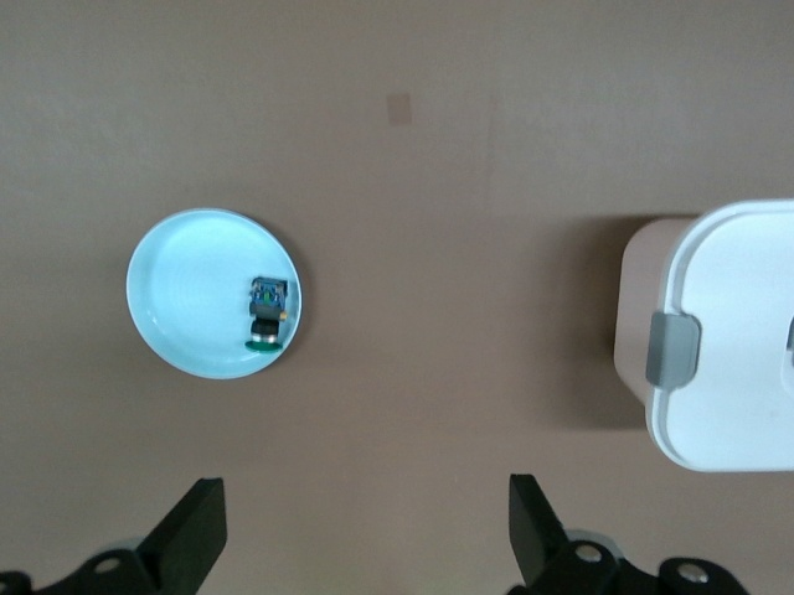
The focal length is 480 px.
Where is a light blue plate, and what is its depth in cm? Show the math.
Pixel: (194, 267)
Edges: (127, 294), (300, 294)
Size in pixels = 300 - 127 = 173 px
Real size ≈ 18.4 cm
Distance = focal length × real size / size in pixels = 480 × 18.4 / 173 = 51.1 cm
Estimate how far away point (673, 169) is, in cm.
50.9
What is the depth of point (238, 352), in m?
0.543
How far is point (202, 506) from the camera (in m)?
0.132
